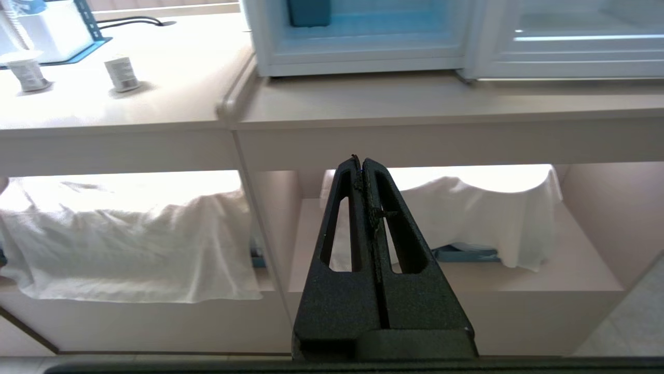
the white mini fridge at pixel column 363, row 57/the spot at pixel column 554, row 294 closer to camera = white mini fridge at pixel column 363, row 57
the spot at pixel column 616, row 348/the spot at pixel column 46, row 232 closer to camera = spot at pixel column 46, row 232
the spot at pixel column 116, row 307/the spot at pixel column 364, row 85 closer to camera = spot at pixel column 364, row 85
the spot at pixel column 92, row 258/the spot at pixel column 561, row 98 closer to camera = spot at pixel column 561, row 98
